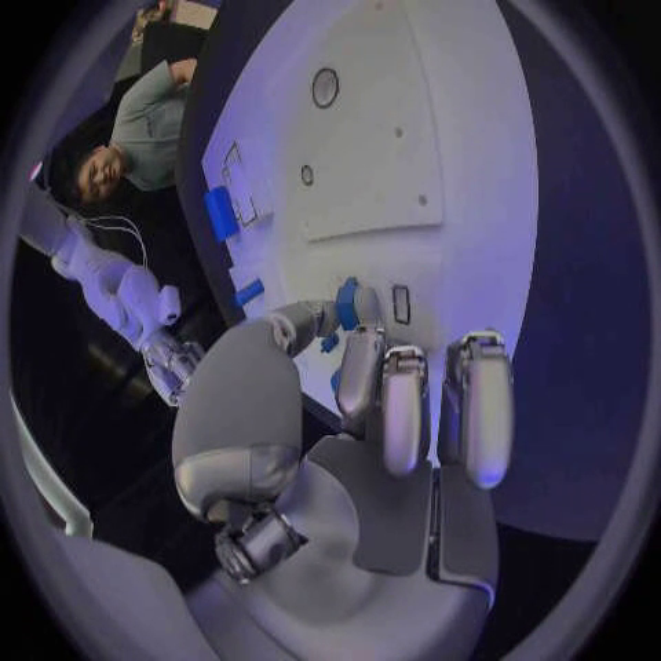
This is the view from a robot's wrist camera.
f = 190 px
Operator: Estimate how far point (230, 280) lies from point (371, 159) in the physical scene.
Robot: 0.360 m.
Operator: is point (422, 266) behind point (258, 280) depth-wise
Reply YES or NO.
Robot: NO.
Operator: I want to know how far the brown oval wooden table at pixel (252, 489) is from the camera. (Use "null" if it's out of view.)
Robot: null
